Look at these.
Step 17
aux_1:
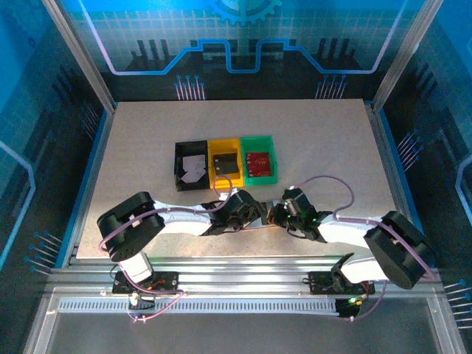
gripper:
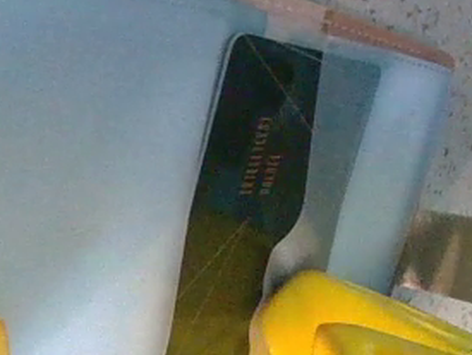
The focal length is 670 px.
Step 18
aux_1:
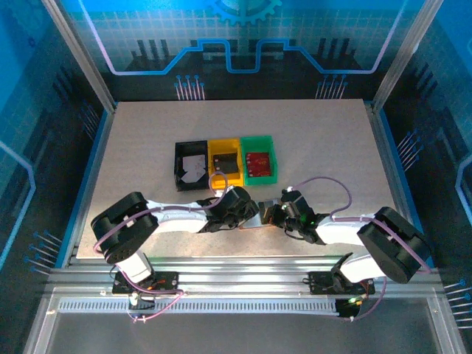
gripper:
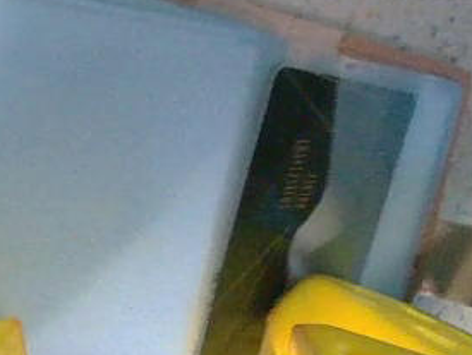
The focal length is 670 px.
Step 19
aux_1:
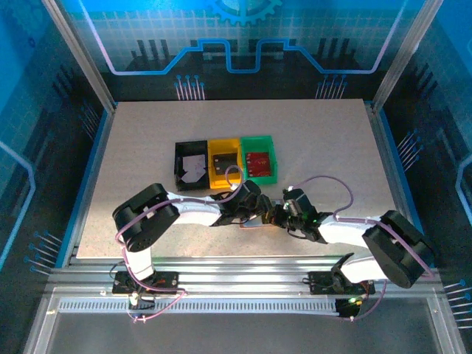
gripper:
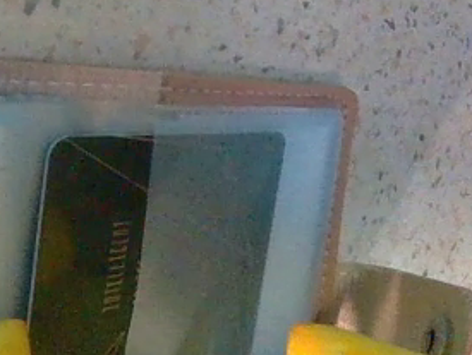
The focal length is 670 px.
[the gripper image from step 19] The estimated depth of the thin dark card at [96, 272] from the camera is 101 millimeters.
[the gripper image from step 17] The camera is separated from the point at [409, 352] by 84 millimeters.
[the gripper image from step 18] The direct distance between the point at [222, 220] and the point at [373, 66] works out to 55 millimeters.
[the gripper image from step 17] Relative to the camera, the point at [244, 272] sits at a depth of 131 millimeters.
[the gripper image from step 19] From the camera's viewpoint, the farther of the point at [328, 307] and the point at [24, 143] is the point at [328, 307].
